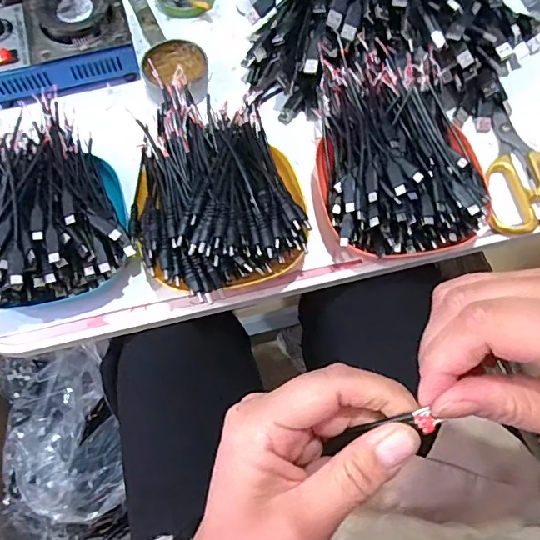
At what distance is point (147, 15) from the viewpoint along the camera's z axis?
542 mm

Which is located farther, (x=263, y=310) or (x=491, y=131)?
(x=263, y=310)

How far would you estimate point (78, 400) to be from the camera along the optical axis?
0.603 meters

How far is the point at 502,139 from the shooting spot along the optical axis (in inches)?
18.55

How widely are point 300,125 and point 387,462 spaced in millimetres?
362

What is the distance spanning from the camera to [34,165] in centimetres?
39.3

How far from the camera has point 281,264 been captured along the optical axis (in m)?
0.394

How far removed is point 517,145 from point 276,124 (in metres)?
0.223

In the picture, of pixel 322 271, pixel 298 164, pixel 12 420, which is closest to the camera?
pixel 322 271

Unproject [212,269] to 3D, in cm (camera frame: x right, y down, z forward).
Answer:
(-4.4, 0.0, 37.1)

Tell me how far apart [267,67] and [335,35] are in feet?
0.250

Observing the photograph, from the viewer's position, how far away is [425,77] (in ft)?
1.442

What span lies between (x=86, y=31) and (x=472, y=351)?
0.459 m

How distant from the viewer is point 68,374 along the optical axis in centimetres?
59.4

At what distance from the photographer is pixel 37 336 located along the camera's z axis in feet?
1.312

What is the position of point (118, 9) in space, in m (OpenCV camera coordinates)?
(-0.149, -0.255, 0.484)

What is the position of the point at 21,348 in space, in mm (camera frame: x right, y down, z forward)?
(-208, 66, 397)

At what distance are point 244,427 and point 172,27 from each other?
479 mm

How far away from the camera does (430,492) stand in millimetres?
395

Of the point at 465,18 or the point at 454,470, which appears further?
the point at 465,18

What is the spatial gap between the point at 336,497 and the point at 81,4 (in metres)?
0.489

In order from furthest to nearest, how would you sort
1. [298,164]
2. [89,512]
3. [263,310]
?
1. [263,310]
2. [89,512]
3. [298,164]

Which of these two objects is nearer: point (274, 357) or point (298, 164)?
point (298, 164)
